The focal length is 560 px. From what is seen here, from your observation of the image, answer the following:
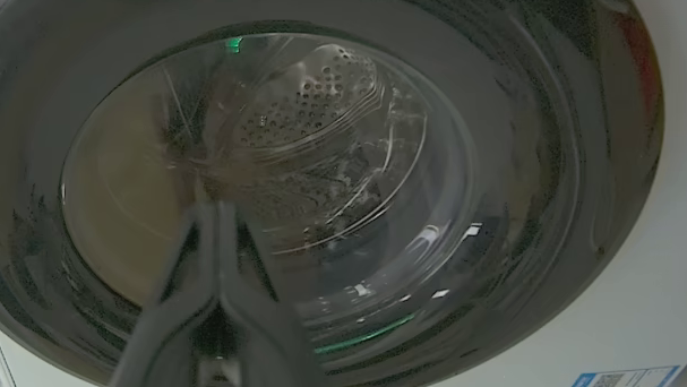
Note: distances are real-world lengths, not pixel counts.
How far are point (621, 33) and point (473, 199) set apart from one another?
5.64 inches

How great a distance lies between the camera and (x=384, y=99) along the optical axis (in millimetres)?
413

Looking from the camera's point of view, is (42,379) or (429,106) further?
(42,379)

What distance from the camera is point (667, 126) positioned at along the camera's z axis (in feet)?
1.516

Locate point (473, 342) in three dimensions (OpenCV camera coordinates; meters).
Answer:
(0.107, 0.128, 0.520)

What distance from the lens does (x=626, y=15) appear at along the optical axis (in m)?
0.353

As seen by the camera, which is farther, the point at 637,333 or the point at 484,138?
the point at 637,333

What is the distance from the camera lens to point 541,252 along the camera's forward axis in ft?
1.493

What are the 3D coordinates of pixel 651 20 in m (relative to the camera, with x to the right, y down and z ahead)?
(0.191, -0.110, 0.402)

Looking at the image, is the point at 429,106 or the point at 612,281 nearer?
the point at 429,106

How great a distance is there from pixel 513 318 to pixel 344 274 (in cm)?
14.0

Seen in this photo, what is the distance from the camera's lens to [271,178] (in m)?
0.459

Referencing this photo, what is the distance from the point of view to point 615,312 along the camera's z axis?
1.950ft

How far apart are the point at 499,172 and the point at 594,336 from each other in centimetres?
28.4

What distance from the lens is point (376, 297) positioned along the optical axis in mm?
517

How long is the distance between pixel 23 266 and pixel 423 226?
0.314 m

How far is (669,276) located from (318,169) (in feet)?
1.118

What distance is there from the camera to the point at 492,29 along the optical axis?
1.088 feet

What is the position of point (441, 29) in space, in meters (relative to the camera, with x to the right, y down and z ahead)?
(0.052, -0.091, 0.330)

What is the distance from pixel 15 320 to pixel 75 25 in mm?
257

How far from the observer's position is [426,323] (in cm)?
51.1
